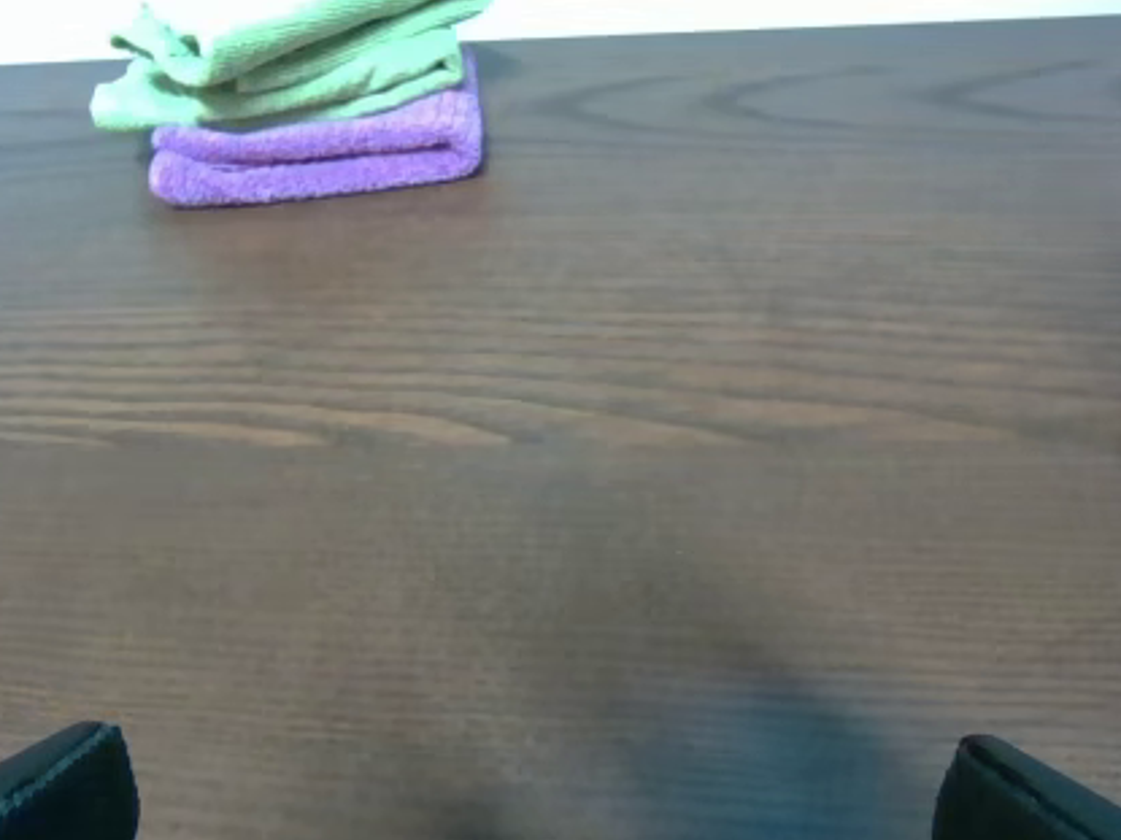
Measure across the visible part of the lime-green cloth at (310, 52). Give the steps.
Real size: about 15.0 cm
Opposite edges: (133, 52), (457, 52)
Size in the image = 457 - 133 = 324 px
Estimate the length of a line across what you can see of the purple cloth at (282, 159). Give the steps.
Real size: about 15.6 cm
Opposite edges: (152, 191), (480, 111)
Size in the image = sqrt((480 - 152)^2 + (191 - 111)^2) = 338 px
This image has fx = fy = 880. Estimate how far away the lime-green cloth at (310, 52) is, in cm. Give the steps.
Depth = focal length * real size / size in the image = 880 * 15.0 / 324 = 40.7 cm
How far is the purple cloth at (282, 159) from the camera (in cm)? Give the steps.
Depth = focal length * real size / size in the image = 880 * 15.6 / 338 = 40.6 cm
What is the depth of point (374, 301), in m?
0.348
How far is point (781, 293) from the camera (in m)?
0.334
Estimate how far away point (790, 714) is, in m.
0.213
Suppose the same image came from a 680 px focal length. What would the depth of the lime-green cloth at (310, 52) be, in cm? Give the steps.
Depth = focal length * real size / size in the image = 680 * 15.0 / 324 = 31.5 cm
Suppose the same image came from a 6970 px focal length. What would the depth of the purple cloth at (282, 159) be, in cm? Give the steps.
Depth = focal length * real size / size in the image = 6970 * 15.6 / 338 = 321.7 cm
